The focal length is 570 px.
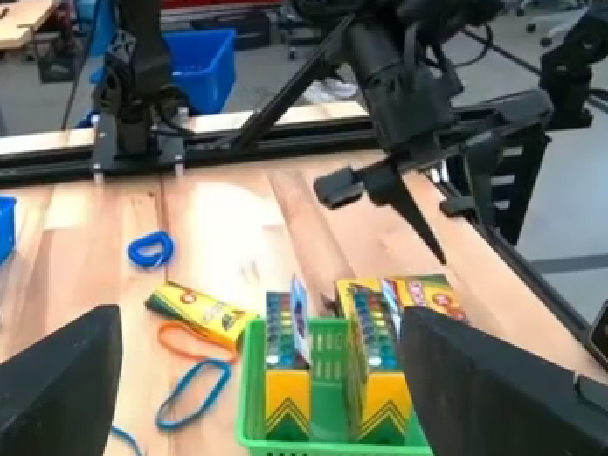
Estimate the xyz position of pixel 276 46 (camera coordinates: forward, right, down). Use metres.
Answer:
(4.036, -0.203, -1.285)

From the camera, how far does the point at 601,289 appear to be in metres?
1.913

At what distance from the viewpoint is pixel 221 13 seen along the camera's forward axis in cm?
398.1

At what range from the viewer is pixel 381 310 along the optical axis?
37.1cm

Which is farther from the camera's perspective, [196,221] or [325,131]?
[325,131]

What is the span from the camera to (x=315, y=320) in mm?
429

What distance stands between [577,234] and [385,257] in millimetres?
1803

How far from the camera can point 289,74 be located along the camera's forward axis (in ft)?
11.687

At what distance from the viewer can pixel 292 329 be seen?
0.343 m

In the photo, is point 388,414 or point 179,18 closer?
point 388,414

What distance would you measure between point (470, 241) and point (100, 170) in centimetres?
45.7

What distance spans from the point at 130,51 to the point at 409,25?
1.161 ft

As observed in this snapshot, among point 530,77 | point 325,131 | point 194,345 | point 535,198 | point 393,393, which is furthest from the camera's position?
point 530,77

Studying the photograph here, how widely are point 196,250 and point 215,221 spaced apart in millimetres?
60

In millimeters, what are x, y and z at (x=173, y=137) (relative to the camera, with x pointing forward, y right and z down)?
(773, -182, -127)

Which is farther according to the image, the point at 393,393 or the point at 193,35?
the point at 193,35

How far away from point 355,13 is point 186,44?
5.665 ft

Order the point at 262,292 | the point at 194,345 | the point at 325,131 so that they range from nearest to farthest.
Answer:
the point at 194,345
the point at 262,292
the point at 325,131

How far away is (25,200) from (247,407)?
18.89 inches

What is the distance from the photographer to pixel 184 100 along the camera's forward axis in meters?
0.852

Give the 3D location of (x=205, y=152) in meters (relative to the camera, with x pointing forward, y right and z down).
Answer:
(0.755, -0.134, -0.101)

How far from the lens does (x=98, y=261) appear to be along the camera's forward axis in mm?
576

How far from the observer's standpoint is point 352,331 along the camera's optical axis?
0.390 metres
